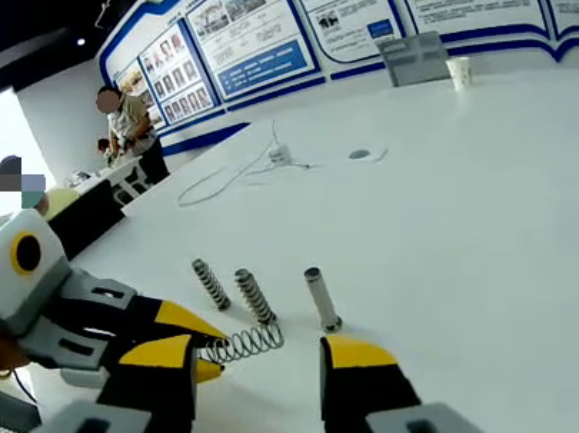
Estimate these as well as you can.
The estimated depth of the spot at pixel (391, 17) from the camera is 164.5 centimeters.
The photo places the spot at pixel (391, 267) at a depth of 25.7 centimeters.
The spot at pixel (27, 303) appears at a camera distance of 12.7 centimeters.
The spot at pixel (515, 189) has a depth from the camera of 26.7 centimeters.
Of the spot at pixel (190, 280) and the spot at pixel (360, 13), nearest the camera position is the spot at pixel (190, 280).
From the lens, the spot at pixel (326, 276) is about 28.0 centimeters away.
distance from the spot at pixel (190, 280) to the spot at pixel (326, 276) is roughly 17.3 centimeters
